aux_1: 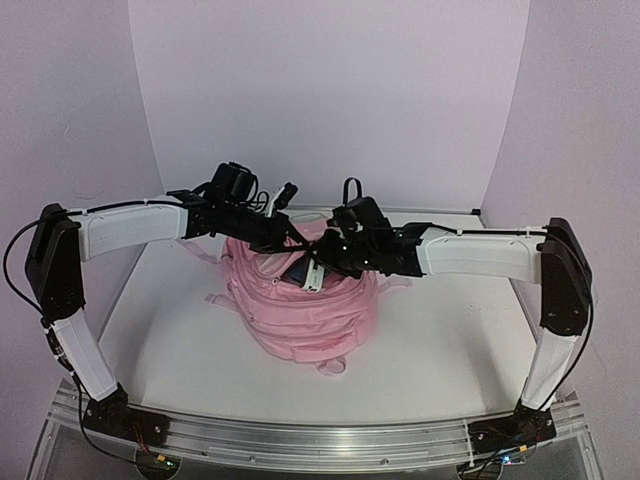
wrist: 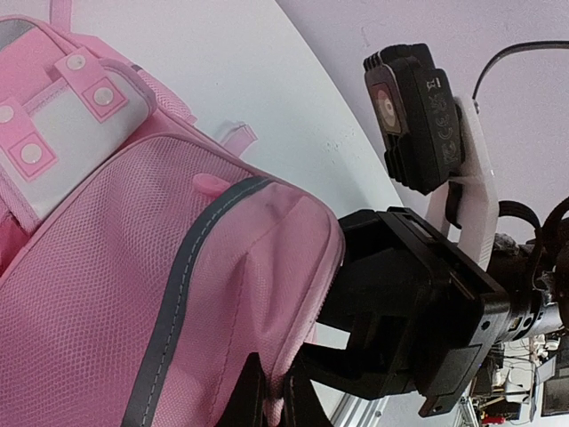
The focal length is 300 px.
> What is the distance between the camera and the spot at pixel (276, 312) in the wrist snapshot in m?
0.096
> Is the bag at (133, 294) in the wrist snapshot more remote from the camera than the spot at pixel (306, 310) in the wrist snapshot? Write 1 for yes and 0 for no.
1
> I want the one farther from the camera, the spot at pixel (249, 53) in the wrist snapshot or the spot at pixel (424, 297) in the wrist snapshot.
spot at pixel (249, 53) in the wrist snapshot
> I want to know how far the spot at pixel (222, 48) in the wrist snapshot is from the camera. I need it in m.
0.416
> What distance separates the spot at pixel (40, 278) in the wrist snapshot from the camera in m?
0.109
